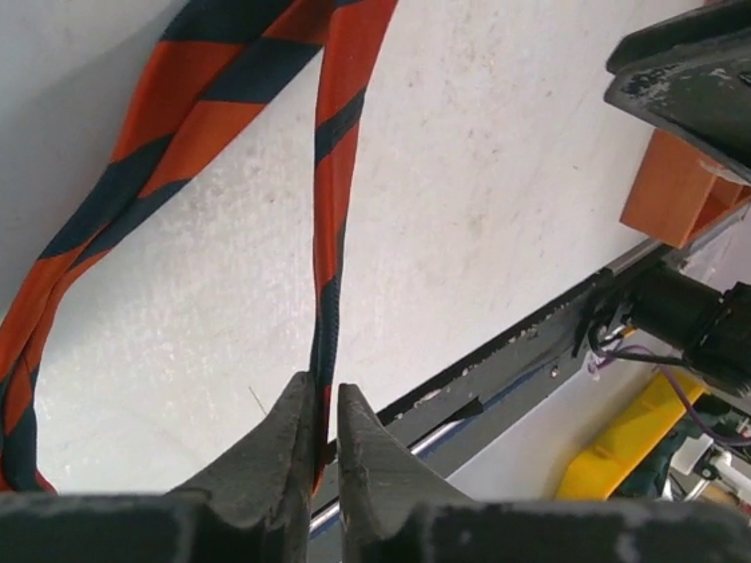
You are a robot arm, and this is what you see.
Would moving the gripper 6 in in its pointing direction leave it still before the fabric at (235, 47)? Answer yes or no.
No

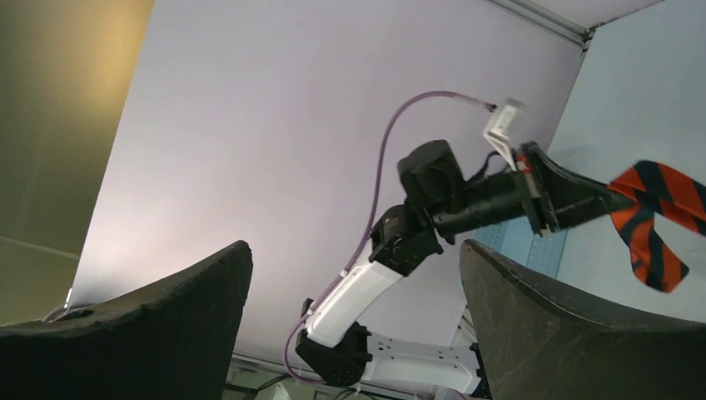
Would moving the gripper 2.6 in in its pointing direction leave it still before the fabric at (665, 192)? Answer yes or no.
Yes

